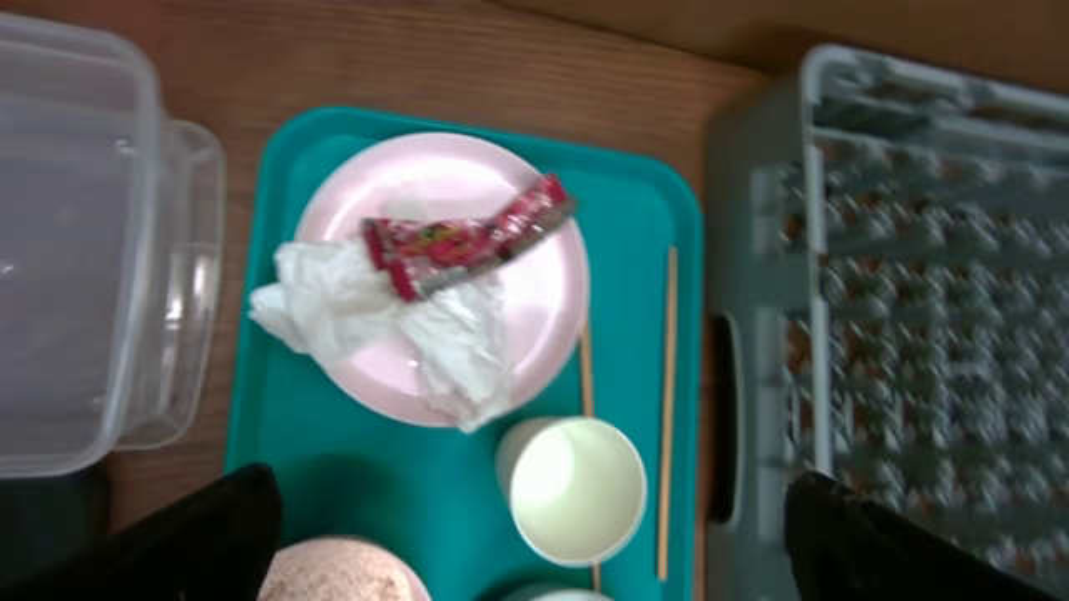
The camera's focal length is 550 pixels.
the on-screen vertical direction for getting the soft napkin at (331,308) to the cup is down
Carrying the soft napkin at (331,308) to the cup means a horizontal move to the right in the frame.
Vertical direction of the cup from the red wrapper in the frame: down
